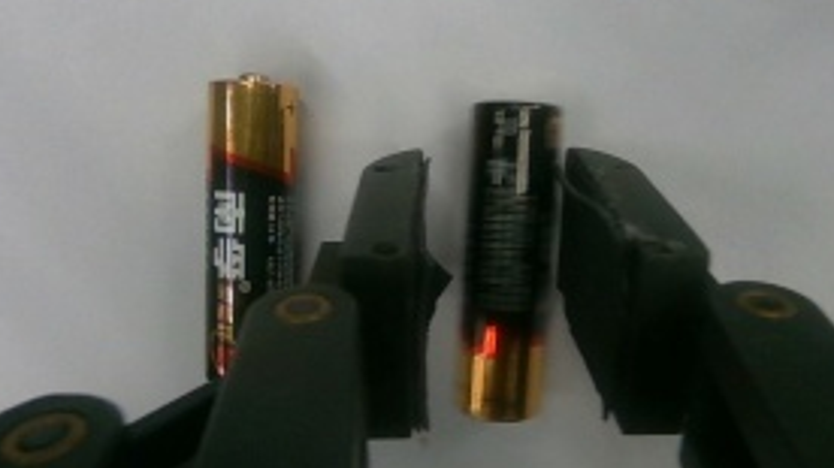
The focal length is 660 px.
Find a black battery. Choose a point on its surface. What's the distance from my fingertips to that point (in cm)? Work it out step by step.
Where the fingertips would meet: at (497, 270), depth ≈ 11.2 cm
Black battery: at (509, 261), depth ≈ 9.5 cm
Forward = object depth − fingertip depth = 9.5 − 11.2 = -1.7 cm
Right of the fingertips ≈ 0.0 cm
Down from the fingertips ≈ -0.3 cm
Total distance = √(forward² + right² + down²) = √((-1.7)² + 0.0² + (-0.3)²) = 1.7 cm
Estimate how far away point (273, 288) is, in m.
0.106
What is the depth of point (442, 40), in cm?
11.0
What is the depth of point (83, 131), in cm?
11.6
